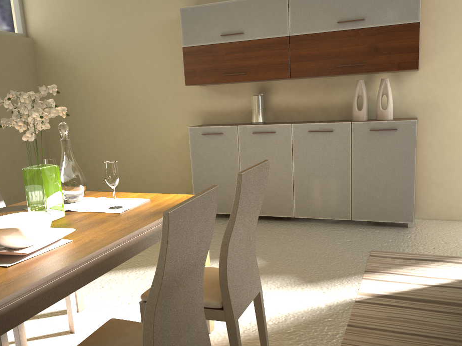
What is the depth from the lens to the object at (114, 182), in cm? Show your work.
Edge pixels: (110, 160), (115, 210)
Real size across the line of sight ≈ 24.3 cm
Apparent size = √((115 − 110)² + (210 − 160)²) = 50 px
Focal length ≈ 440 px
Depth = focal length × real size ÷ apparent size = 440 × 24.3 ÷ 50 = 213.8 cm
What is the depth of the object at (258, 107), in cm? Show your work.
Edge pixels: (257, 94), (258, 123)
Real size across the line of sight ≈ 30.6 cm
Apparent size = √((258 − 257)² + (123 − 94)²) = 29 px
Depth = focal length × real size ÷ apparent size = 440 × 30.6 ÷ 29 = 464.3 cm
